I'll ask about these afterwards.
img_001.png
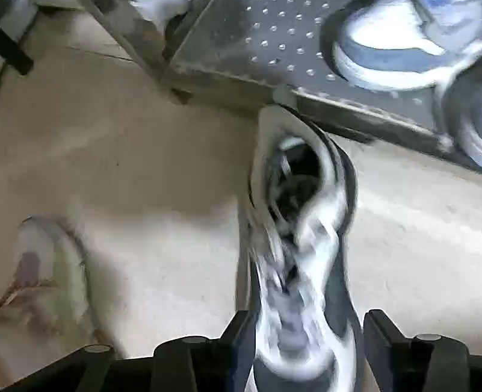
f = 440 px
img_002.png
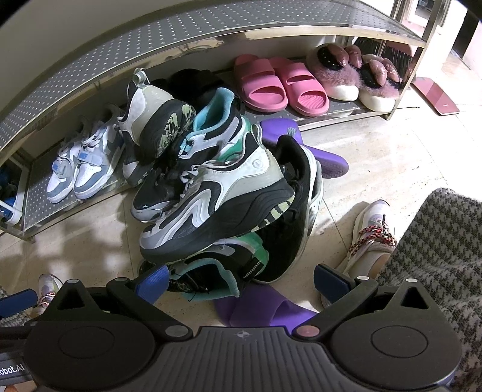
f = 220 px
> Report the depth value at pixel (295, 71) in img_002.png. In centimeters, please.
47.8 centimetres
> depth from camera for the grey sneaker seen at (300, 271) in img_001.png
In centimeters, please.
29.5 centimetres
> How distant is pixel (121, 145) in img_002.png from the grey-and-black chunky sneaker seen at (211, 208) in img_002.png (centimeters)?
38.6 centimetres
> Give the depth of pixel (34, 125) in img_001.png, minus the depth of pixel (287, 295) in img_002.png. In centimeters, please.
17.7 centimetres
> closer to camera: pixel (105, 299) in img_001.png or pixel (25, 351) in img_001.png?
Pixel (25, 351) in img_001.png
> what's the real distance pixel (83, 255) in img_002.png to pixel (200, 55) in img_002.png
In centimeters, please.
64.4 centimetres
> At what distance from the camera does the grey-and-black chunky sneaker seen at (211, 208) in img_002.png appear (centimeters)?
25.7 centimetres
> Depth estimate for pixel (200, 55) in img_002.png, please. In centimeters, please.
53.3 centimetres
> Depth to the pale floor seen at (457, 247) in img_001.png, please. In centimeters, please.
33.2 centimetres
